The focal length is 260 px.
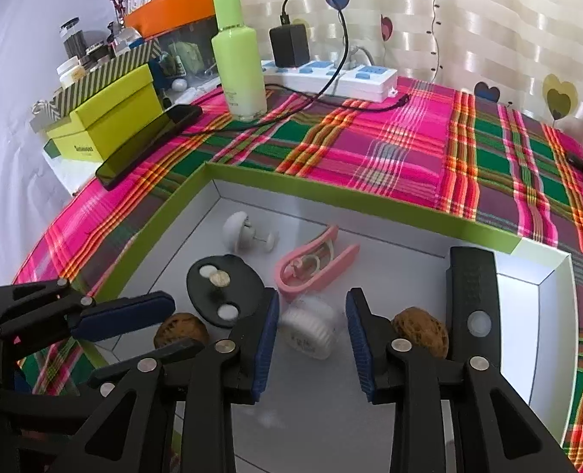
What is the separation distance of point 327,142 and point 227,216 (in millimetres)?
112

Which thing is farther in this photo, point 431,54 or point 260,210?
point 431,54

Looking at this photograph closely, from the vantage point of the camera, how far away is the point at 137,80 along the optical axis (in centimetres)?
30.9

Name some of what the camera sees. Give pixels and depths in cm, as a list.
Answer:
- plaid cloth (398,148): 20.8 cm
- white round puff (311,329): 9.9 cm
- tray (329,185): 13.8 cm

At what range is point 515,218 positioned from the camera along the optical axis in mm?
141

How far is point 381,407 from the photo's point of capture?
97mm

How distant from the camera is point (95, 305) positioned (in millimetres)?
104

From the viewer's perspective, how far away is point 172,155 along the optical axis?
26.3cm

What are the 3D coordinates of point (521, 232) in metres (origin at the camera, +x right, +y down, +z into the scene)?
(0.161, -0.002, 0.133)

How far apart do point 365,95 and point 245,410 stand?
322mm

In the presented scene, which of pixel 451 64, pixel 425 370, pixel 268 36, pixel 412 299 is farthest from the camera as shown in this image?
pixel 268 36

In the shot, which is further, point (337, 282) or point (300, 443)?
point (337, 282)

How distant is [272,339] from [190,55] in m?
0.517

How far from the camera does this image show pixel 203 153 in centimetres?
25.4

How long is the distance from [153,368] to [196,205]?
0.429ft

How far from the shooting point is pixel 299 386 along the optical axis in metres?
0.111

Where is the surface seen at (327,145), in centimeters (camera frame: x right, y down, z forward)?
(3.1, -8.0, 22.2)

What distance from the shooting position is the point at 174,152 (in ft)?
0.870
